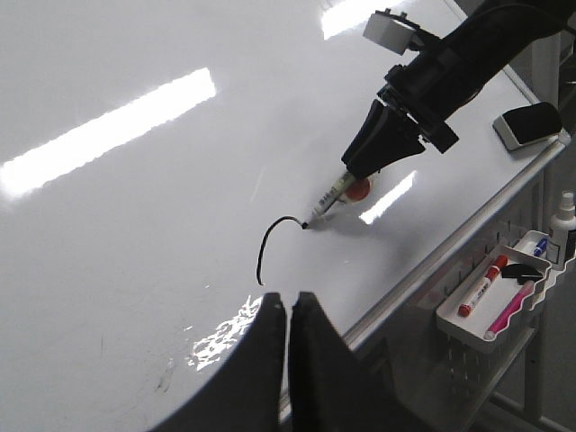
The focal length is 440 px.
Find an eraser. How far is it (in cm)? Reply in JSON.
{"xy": [531, 124], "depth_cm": 65.6}
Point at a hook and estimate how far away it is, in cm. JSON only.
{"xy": [266, 236], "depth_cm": 45.2}
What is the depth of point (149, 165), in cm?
42.9
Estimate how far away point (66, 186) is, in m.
0.39
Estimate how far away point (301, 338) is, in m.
0.09
